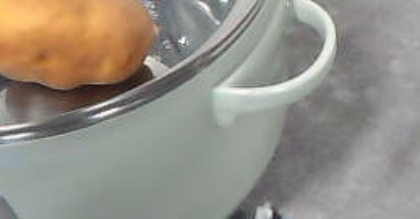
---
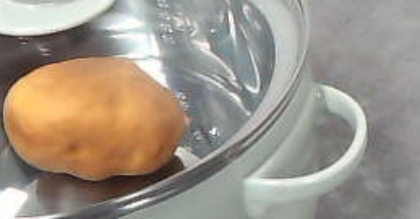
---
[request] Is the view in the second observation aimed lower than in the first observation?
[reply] No
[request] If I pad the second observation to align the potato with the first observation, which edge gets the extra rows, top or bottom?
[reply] Bottom
